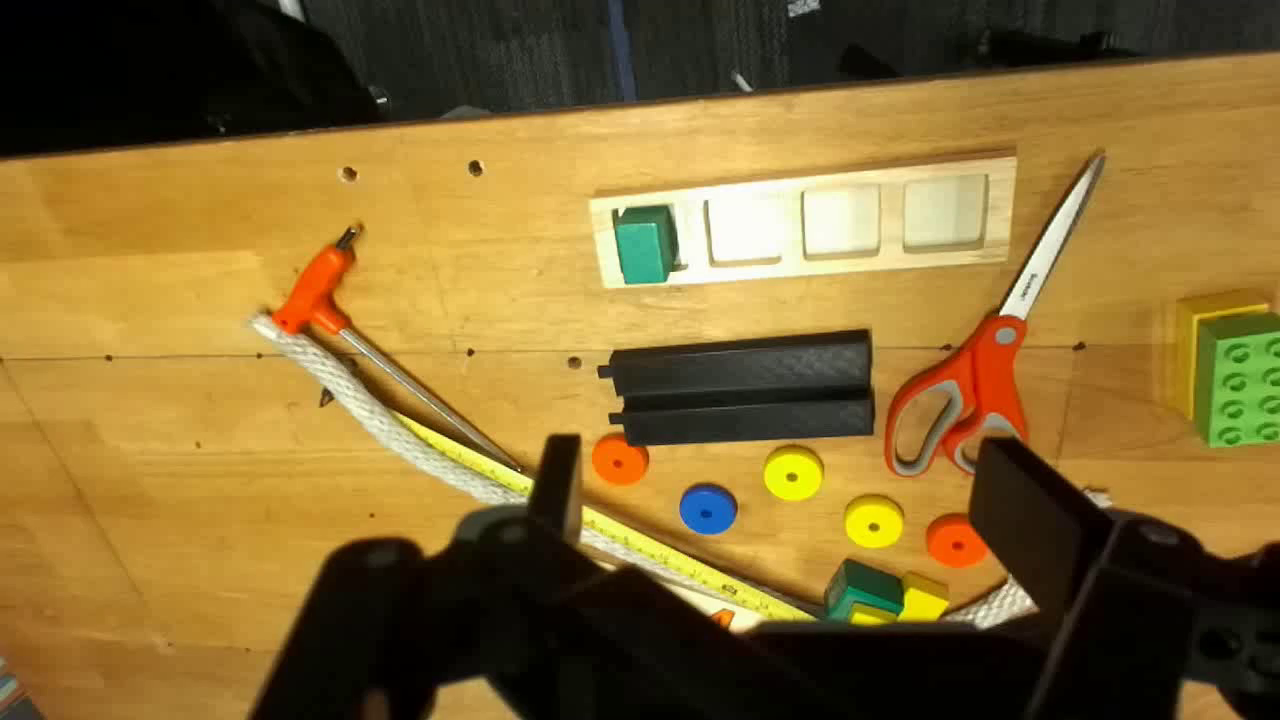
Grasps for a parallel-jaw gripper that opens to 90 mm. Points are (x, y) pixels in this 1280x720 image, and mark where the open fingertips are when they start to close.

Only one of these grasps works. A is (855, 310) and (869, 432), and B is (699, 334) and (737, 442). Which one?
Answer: B

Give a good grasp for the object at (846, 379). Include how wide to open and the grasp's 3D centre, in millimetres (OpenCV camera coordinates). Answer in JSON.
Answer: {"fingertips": [[709, 328], [728, 446]], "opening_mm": 84, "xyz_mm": [47, 16, 451]}

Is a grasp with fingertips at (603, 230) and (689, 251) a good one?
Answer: Yes

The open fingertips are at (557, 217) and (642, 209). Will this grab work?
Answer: No

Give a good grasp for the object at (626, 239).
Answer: [[606, 245], [691, 239]]

